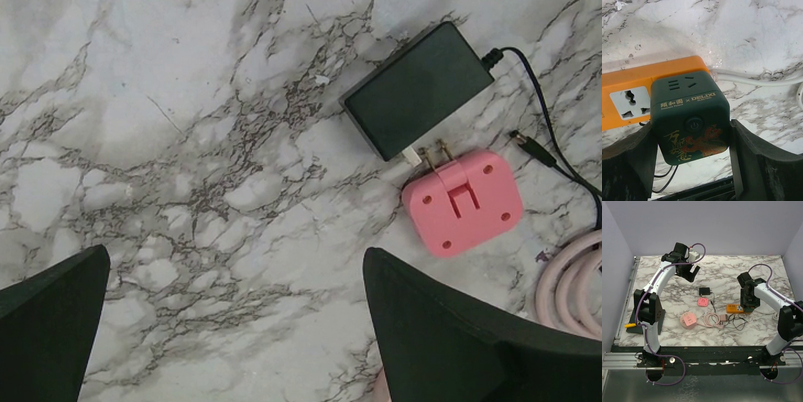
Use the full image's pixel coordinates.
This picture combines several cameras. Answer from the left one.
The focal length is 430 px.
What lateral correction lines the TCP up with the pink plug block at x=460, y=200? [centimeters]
13.6 to the right
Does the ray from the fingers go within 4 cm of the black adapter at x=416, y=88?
no
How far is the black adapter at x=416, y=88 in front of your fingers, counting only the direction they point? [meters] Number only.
0.120
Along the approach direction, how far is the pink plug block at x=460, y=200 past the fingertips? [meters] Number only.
0.091
